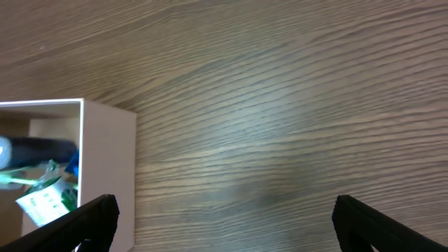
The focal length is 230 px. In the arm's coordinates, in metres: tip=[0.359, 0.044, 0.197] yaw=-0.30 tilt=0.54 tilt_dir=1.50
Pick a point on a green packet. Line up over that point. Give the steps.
Green packet: at (47, 201)
Going straight down, the gripper lands at: (244, 167)
Gap right in the image ≈ -0.242 m
Gap up in the image ≈ -0.042 m
Image right, in the arm's axes = (cos(yaw), sin(yaw)) = (cos(-0.30), sin(-0.30)) = (0.955, -0.296)
Image up, in the arm's axes = (-sin(yaw), cos(yaw)) = (0.296, 0.955)
Move = gap right * image right + gap up * image up = -0.242 * (0.955, -0.296) + (-0.042) * (0.296, 0.955) = (-0.244, 0.032) m
Target = tip + move = (0.359, 0.044) + (-0.244, 0.032) = (0.115, 0.076) m
Distance to move = sqrt((-0.244)^2 + 0.032^2) = 0.246 m
Lined up to begin with (within 0.02 m)? 0.246 >= 0.02, so no
